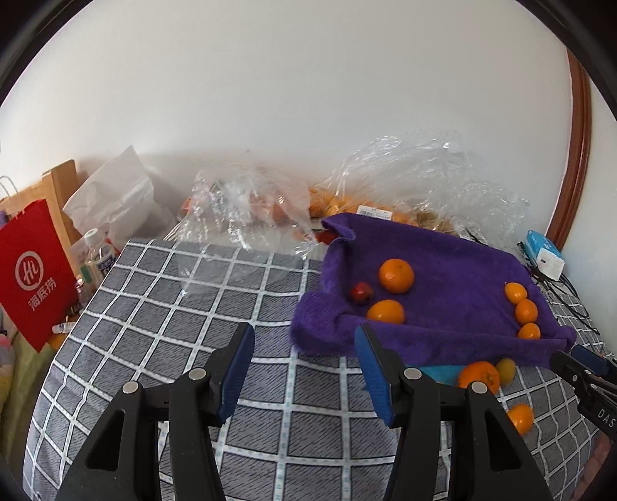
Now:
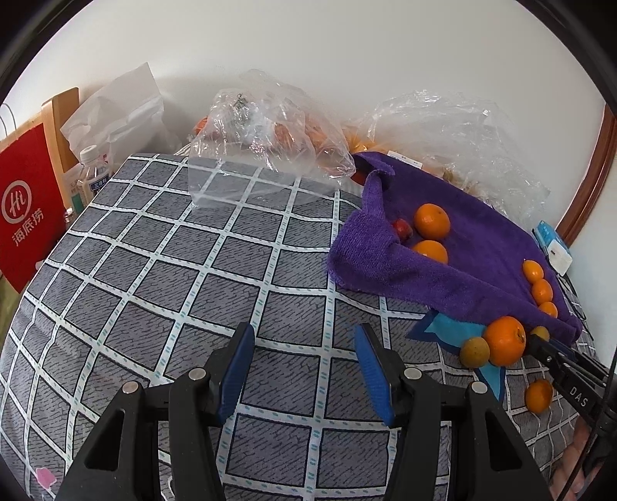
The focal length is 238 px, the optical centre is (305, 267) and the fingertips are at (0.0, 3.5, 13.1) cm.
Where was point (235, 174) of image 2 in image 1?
[217, 258]
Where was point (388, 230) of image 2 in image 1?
[337, 303]
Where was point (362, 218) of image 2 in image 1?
[312, 298]
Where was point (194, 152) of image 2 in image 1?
[181, 237]
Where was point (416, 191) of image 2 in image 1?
[386, 243]
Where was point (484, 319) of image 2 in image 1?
[450, 360]
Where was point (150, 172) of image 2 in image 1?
[147, 259]
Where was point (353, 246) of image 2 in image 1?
[306, 322]
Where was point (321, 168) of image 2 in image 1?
[293, 237]
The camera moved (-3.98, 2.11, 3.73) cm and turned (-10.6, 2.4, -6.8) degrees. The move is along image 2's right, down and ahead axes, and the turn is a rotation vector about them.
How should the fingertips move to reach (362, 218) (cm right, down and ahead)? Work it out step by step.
In image 1: (312, 298)
Lens distortion: small
With the camera's turn undone = (312, 298) rotated by (10.6, -2.4, 6.8) degrees = (301, 254)
Shift in x = 301 - 362 = -61 px
Pixels from centre = 301 - 305 = -4 px
Depth = (focal length × move right - pixels from centre × move ahead) / shift = (238 × (-3.98) - (-4) × 3.73) / (-61) = (-947.24 - (-14.92)) / (-61) = -932.32 / (-61) = 15.3 cm
Right of the camera ≈ 3.8 cm
Down from the camera ≈ -3.3 cm
From the fingertips = (right, down, depth) - fingertips = (3.8, -3.3, 15.3) - (0.0, 3.5, 13.1) = (3.8, -6.8, 2.2) cm
Would the fingertips close on that exact spot? no
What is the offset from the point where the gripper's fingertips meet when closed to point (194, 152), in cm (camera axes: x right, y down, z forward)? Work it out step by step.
In image 1: (181, 237)
Lens distortion: too large to triangulate
Depth ≈ 21.0 cm
Right of the camera ≈ -11.7 cm
Down from the camera ≈ -12.3 cm
From the fingertips = (right, down, depth) - fingertips = (-11.7, -12.3, 21.0) - (0.0, 3.5, 13.1) = (-11.7, -15.8, 7.9) cm
Would the fingertips close on that exact spot? no
